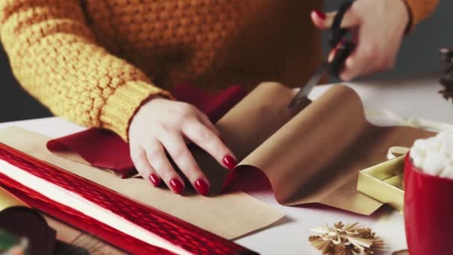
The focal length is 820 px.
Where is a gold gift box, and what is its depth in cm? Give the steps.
Location: (384, 182)
Edge pixels: (358, 172), (404, 191)
Size in pixels = sqrt((404 - 358)**2 + (191 - 172)**2) = 50 px
Physical size ~ 5.9 cm
Depth = focal length * physical size / size in pixels = 820 * 5.9 / 50 = 96.8 cm
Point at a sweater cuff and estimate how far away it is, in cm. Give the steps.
Location: (127, 105)
Edge pixels: (102, 127), (150, 84)
Size in pixels = sqrt((150 - 102)**2 + (127 - 84)**2) = 64 px
Physical size ~ 9.1 cm
Depth = focal length * physical size / size in pixels = 820 * 9.1 / 64 = 116.6 cm
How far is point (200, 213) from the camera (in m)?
0.971
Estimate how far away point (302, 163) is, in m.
1.044
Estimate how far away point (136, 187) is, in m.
1.033
